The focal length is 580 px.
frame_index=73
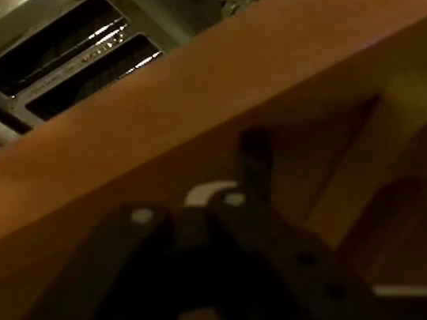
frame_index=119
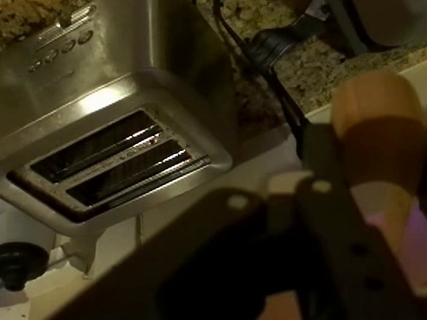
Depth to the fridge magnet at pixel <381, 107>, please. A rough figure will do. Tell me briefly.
15 cm.
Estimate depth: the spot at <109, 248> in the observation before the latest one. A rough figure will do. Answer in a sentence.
It's about 11 cm away.
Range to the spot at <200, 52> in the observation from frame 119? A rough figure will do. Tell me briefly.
67 cm.
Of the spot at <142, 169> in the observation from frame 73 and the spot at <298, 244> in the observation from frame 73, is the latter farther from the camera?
No
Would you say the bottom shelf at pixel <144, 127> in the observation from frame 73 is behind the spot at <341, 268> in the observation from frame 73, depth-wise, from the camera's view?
Yes
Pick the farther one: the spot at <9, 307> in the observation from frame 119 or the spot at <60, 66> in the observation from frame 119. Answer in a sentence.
The more distant is the spot at <9, 307> in the observation from frame 119.
